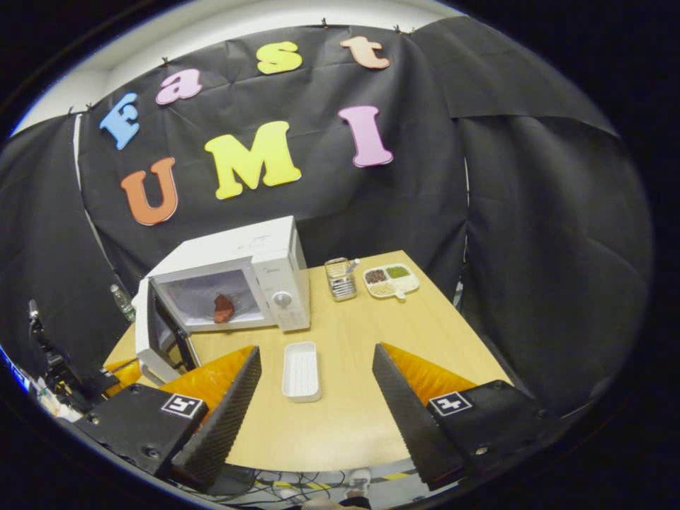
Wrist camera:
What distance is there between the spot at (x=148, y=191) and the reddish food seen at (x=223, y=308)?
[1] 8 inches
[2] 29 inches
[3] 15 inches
2
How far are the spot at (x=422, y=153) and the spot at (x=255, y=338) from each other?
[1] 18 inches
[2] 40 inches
2
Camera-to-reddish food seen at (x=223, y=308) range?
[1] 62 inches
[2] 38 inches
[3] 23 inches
3
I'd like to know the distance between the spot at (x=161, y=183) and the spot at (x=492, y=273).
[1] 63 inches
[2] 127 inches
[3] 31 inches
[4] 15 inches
1
